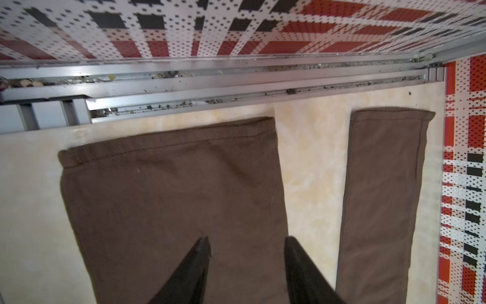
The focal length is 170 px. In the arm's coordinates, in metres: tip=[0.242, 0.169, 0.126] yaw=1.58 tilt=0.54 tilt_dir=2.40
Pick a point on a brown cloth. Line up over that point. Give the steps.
Brown cloth: pixel (156, 190)
Where the gripper would land: (208, 188)
Error right in the picture ≈ -0.055 m
Error up in the picture ≈ 0.003 m
Picture right, in the arm's axes = (cos(yaw), sin(yaw)) = (cos(1.58), sin(1.58)) = (-0.009, 1.000)
Picture up, in the arm's axes = (-sin(yaw), cos(yaw)) = (-1.000, -0.009)
Move = error right · picture right + error up · picture up = -0.055 · (-0.009, 1.000) + 0.003 · (-1.000, -0.009) = (-0.003, -0.055) m
Goal = tip + move = (0.242, 0.169) + (-0.003, -0.055) = (0.239, 0.114) m
Distance to move = √((-0.003)² + (-0.055)²) = 0.055 m
Lined up to begin with (within 0.02 m)? 0.055 ≥ 0.02, so no
